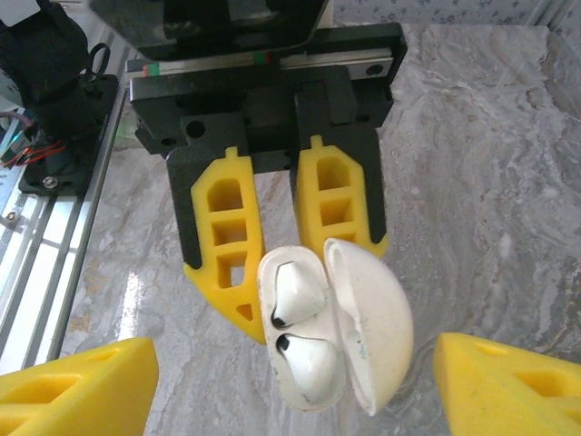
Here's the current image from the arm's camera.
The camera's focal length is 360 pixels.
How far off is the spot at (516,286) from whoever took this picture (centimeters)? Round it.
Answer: 36
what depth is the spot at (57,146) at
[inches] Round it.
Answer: 16
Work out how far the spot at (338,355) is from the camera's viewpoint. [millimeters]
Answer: 89
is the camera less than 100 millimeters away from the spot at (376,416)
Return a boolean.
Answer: False
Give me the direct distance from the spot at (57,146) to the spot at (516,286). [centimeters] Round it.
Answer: 53
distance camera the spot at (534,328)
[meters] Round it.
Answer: 0.34
